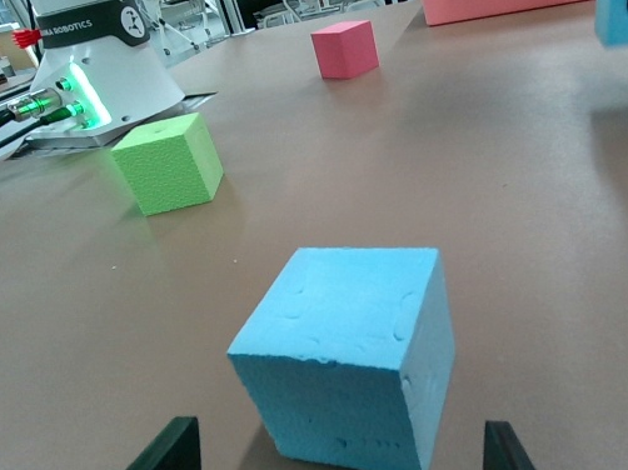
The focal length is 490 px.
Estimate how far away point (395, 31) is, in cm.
86.7
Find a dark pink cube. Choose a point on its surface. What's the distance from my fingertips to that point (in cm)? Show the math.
Where the fingertips would meet: at (346, 430), depth ≈ 16.4 cm
Dark pink cube: at (345, 51), depth ≈ 64.4 cm
Ahead = object depth - fingertip depth = 64.4 - 16.4 = 48.0 cm
Right of the fingertips ≈ -3.3 cm
Down from the fingertips ≈ -33.0 cm
Distance = √(ahead² + right² + down²) = √(48.0² + (-3.3)² + (-33.0)²) = 58.3 cm
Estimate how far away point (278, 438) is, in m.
0.184
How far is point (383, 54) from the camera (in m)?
0.738
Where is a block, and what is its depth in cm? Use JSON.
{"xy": [343, 353], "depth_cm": 14.9}
